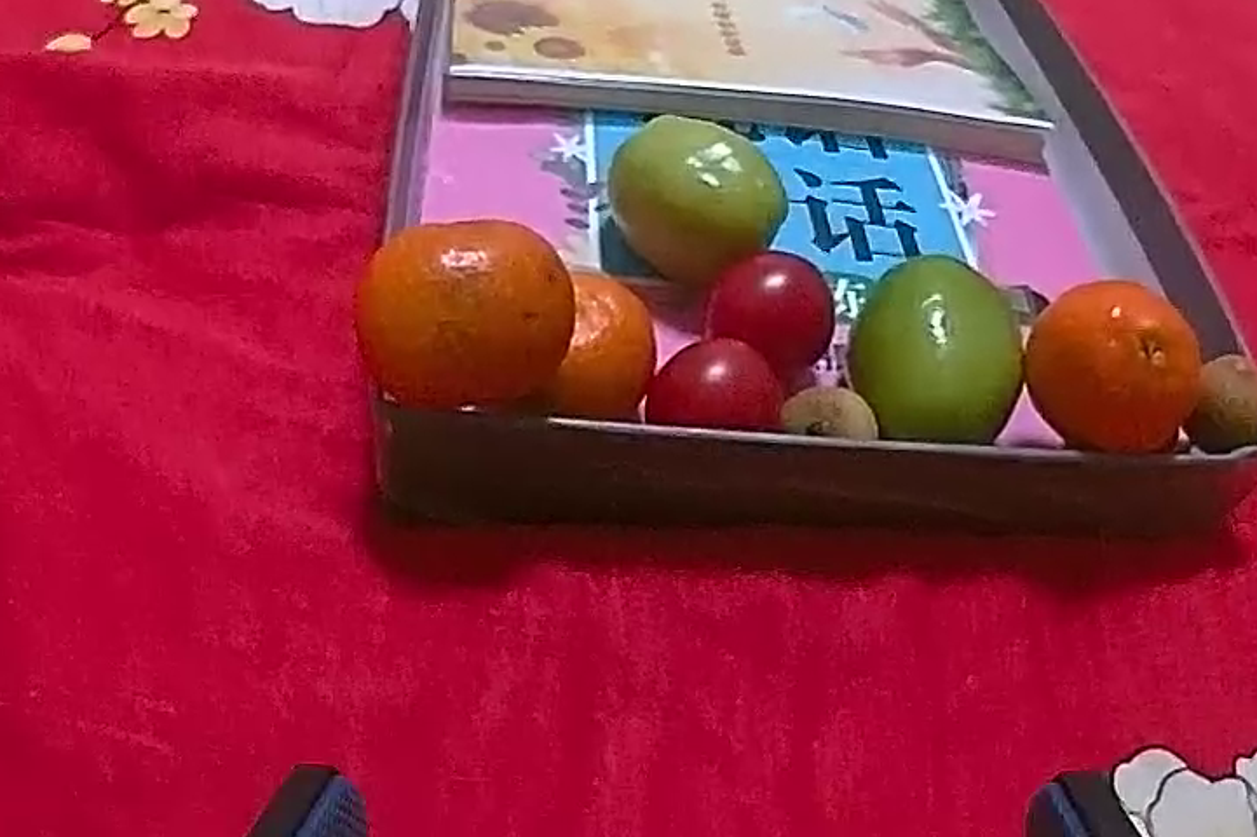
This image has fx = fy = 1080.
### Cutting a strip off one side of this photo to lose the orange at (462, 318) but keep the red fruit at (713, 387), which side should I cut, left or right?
left

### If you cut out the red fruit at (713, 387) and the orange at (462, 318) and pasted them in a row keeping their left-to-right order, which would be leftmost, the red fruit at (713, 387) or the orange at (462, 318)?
the orange

